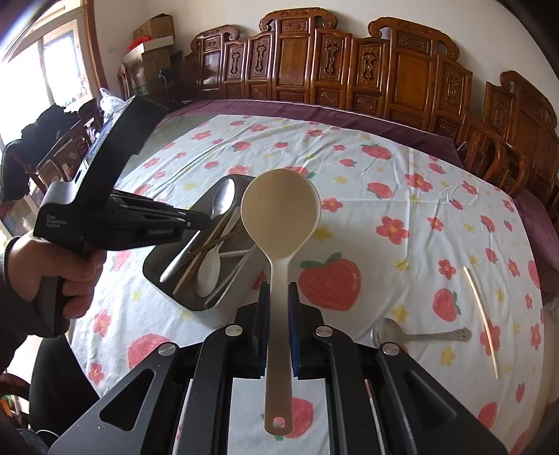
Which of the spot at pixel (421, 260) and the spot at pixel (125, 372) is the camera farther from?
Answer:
The spot at pixel (421, 260).
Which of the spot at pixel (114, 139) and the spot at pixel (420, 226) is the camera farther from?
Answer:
The spot at pixel (420, 226).
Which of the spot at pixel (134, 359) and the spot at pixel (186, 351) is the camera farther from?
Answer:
The spot at pixel (134, 359).
